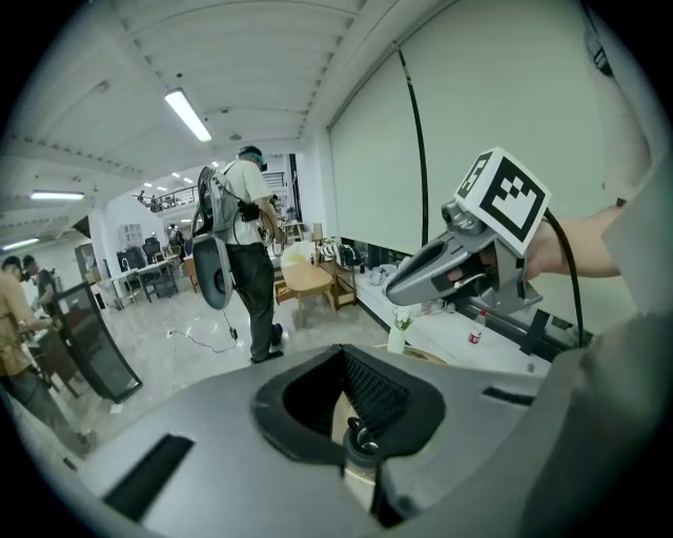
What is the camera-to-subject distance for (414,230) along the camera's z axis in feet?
3.96

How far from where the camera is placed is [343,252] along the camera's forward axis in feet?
5.86

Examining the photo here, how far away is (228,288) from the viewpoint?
803 mm

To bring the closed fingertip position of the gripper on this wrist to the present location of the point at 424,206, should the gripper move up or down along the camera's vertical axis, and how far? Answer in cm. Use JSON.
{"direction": "up", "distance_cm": 51.0}

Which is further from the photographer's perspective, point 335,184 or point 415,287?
point 335,184

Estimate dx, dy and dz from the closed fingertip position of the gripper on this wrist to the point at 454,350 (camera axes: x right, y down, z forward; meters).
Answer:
(0.685, 0.441, 0.643)

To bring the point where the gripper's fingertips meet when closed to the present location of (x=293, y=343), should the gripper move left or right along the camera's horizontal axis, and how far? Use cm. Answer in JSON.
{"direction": "left", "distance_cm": 44.0}

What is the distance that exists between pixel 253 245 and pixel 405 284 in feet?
3.26

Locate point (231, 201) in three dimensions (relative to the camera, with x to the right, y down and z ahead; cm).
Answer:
(-65.4, -40.9, 83.6)

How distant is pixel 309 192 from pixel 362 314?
273.2cm

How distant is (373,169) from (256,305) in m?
1.69

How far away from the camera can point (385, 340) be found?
1.39 metres

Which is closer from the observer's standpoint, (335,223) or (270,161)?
(335,223)

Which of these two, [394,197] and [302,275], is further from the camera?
[302,275]

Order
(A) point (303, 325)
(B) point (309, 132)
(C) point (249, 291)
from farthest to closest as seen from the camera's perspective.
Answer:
1. (B) point (309, 132)
2. (A) point (303, 325)
3. (C) point (249, 291)

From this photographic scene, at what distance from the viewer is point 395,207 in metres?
1.35

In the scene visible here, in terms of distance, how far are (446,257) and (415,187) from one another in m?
1.24

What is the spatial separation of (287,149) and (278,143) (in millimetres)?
248

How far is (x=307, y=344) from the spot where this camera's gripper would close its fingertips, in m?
1.52

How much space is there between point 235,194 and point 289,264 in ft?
7.91

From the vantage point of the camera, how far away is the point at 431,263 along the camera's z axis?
151 mm

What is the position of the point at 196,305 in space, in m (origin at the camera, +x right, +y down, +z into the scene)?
(-2.523, 0.681, 2.241)

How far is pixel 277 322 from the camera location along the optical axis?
1.79 m

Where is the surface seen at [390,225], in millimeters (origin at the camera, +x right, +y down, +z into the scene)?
(515, -409, 1479)

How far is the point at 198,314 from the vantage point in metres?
1.95

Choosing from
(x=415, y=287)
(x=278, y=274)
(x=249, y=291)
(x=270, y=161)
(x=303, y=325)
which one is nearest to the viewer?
(x=415, y=287)

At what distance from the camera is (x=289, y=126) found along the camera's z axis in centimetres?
234.3
